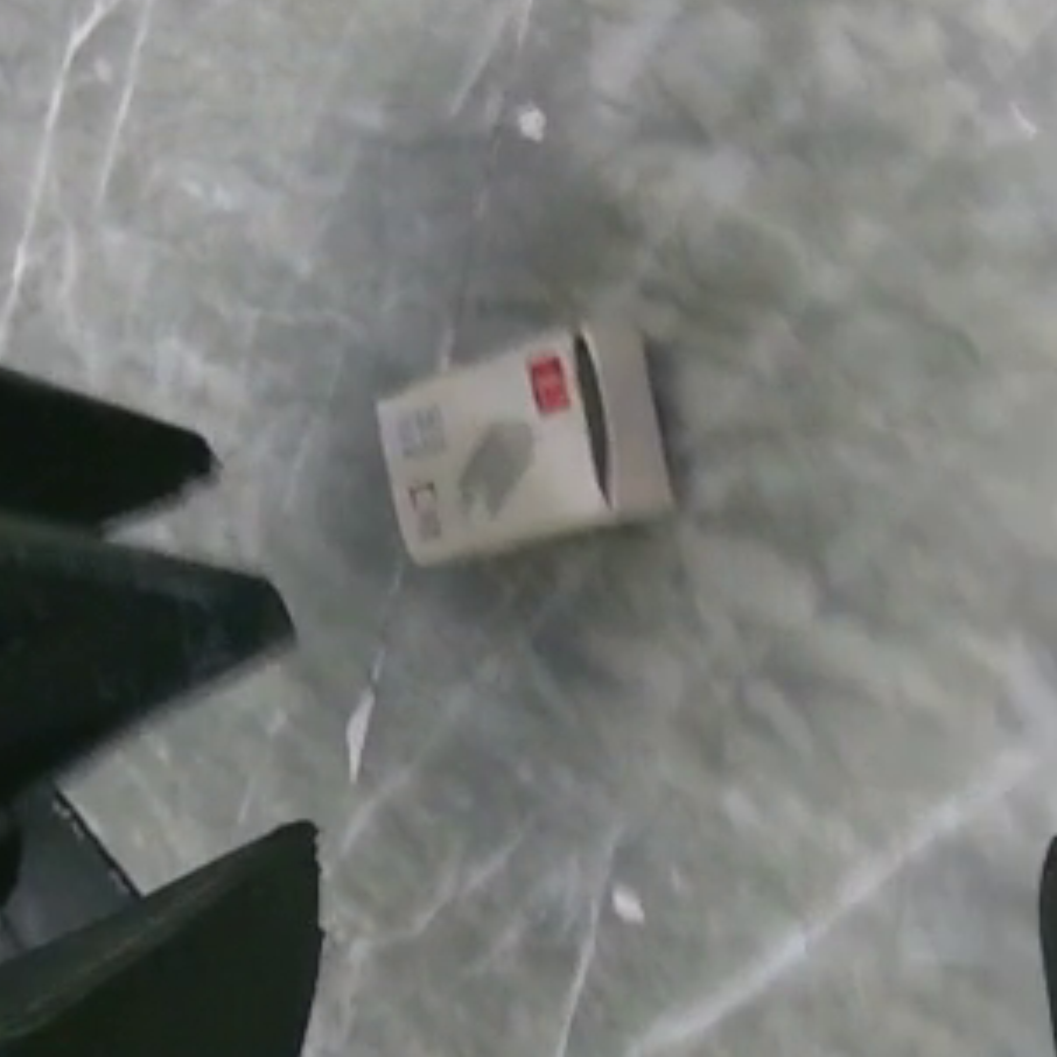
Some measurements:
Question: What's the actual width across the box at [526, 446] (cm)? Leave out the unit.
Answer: 3.1

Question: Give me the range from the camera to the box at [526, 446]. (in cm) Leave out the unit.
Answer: 23.2

